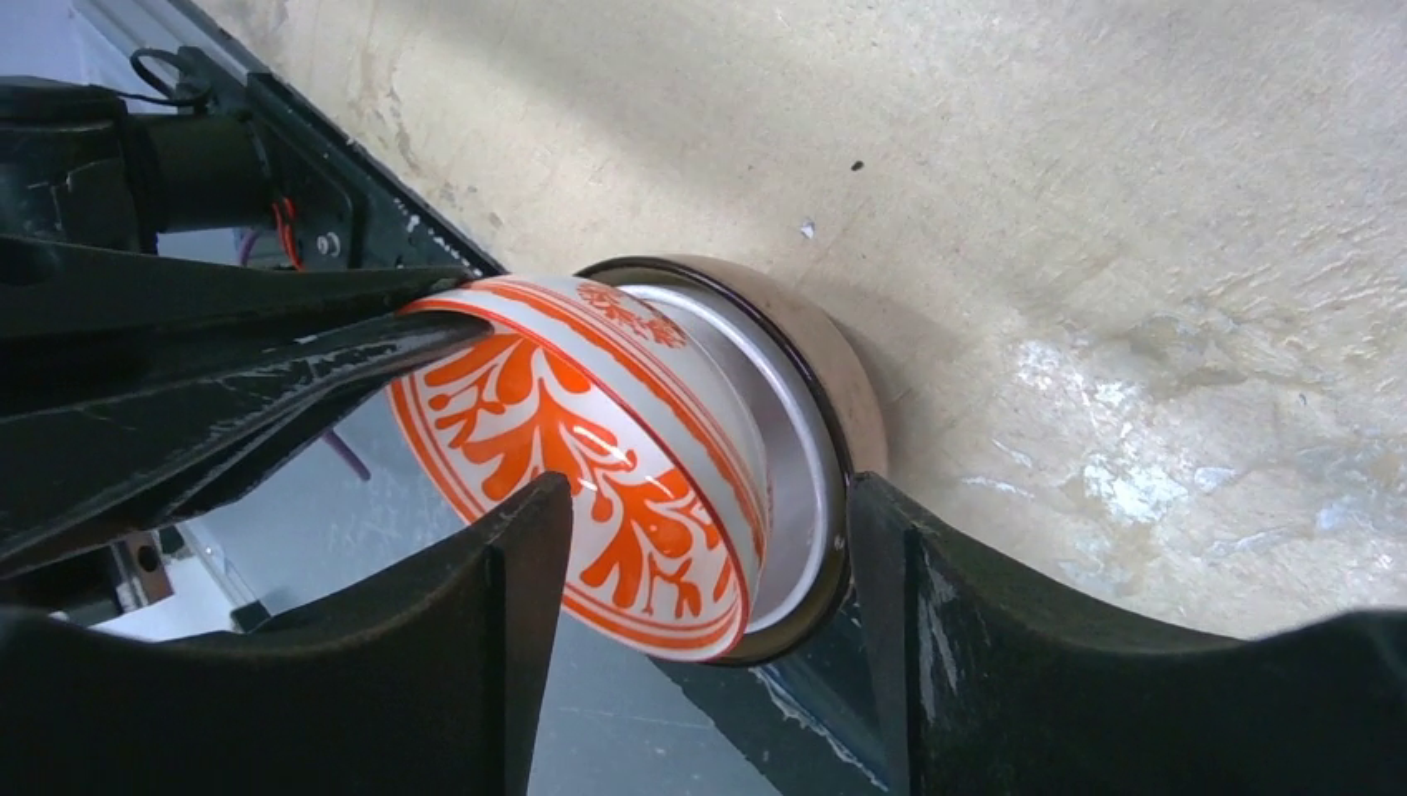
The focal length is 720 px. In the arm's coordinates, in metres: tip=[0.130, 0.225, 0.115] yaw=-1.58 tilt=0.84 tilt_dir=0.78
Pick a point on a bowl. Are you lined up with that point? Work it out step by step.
Bowl: pixel (545, 393)
Going straight down, the gripper lands at: (780, 445)
Gap right in the picture ~ -0.079 m
Gap up in the picture ~ -0.002 m
Picture right, in the arm's axes = (cos(yaw), sin(yaw)) = (cos(-1.58), sin(-1.58)) = (-0.009, -1.000)
Picture up, in the arm's axes = (-sin(yaw), cos(yaw)) = (1.000, -0.009)
Move = gap right * picture right + gap up * picture up = -0.079 * (-0.009, -1.000) + (-0.002) * (1.000, -0.009) = (-0.001, 0.079) m
Target = tip + move = (0.130, 0.225) + (-0.001, 0.079) = (0.129, 0.304) m
Distance to move = sqrt((-0.001)**2 + 0.079**2) = 0.079 m
Lined up (within 0.02 m)? 0.079 >= 0.02, so no
